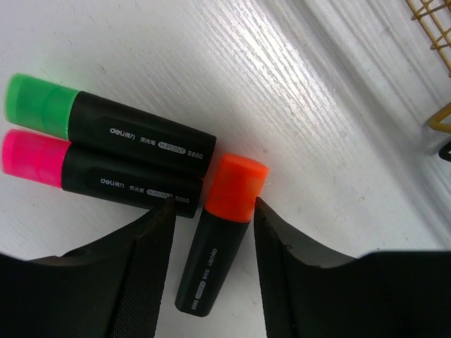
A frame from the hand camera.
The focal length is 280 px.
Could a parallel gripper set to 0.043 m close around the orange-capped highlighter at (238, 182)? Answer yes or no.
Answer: yes
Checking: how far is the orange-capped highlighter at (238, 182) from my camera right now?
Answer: 0.143 m
